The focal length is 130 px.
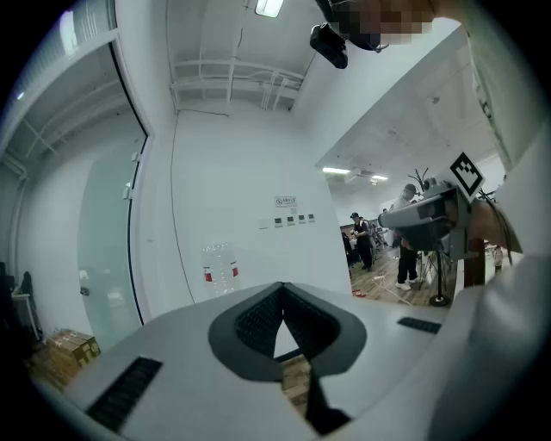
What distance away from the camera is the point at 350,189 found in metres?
4.934

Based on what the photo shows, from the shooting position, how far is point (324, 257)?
4.596 feet

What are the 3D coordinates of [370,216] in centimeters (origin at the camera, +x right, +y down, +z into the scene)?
(416.2, -13.2, 507.4)

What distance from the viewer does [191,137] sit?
119.5 cm

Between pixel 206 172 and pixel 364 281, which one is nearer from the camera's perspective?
pixel 206 172

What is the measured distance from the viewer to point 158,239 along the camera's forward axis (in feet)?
2.900

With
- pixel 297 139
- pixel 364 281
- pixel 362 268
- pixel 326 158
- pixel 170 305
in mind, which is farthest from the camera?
pixel 362 268

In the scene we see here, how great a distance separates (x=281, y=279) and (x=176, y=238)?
1.017m

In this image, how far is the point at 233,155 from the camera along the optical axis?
1320mm

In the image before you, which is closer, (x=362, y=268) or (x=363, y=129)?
(x=363, y=129)

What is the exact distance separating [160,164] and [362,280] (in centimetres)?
411.3

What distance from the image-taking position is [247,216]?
1.217m

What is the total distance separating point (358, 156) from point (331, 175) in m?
1.227

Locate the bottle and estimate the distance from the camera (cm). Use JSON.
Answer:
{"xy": [219, 270], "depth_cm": 81.5}

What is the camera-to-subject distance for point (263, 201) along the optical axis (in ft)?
4.303

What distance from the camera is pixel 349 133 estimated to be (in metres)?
1.128

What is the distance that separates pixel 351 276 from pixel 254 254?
10.084 ft

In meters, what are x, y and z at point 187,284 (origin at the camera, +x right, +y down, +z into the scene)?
(-0.750, 0.543, 0.889)
